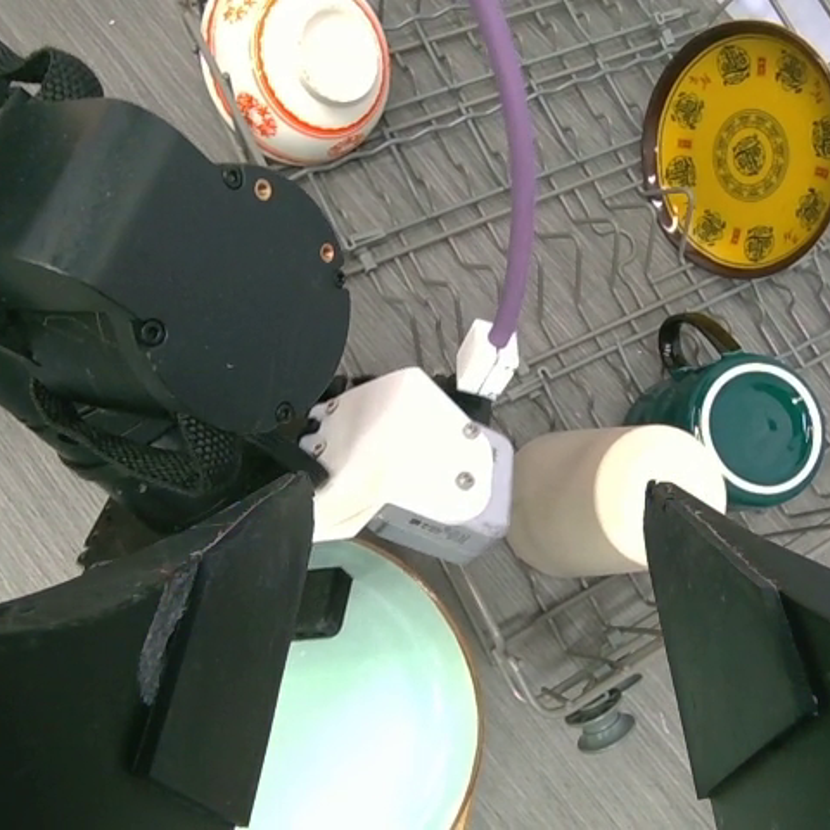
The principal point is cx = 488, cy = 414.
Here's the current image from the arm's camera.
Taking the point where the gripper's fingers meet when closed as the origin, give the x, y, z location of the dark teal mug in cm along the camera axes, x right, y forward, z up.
(13.4, 20.1, 2.4)

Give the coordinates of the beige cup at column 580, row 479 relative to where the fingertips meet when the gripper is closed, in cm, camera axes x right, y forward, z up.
(4.2, 14.2, -1.0)

